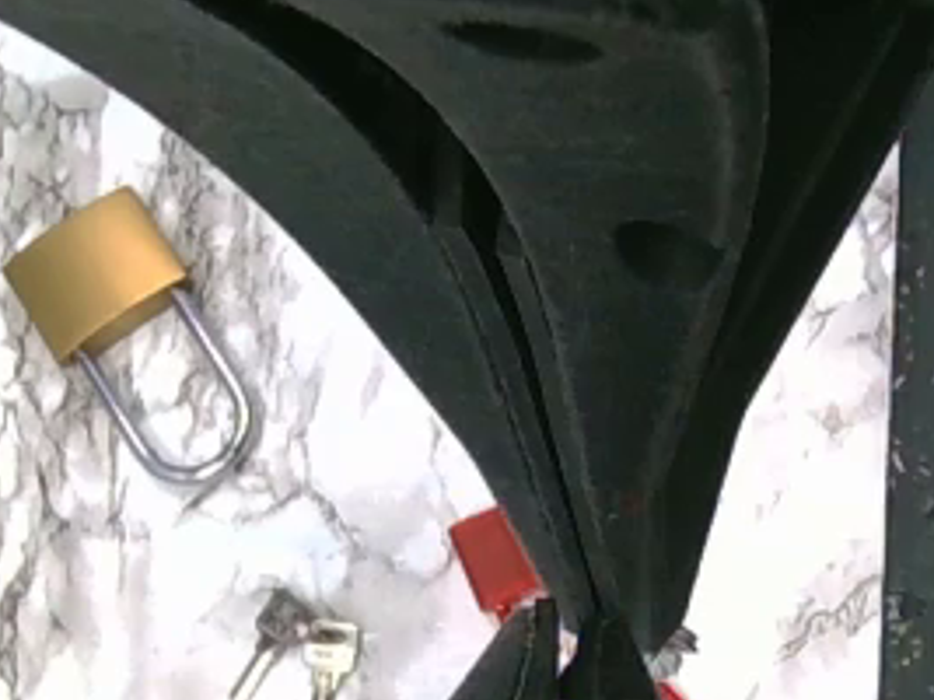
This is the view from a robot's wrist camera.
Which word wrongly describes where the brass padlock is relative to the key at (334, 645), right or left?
right
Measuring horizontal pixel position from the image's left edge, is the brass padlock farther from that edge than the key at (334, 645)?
no
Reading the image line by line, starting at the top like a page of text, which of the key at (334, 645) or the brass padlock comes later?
the key
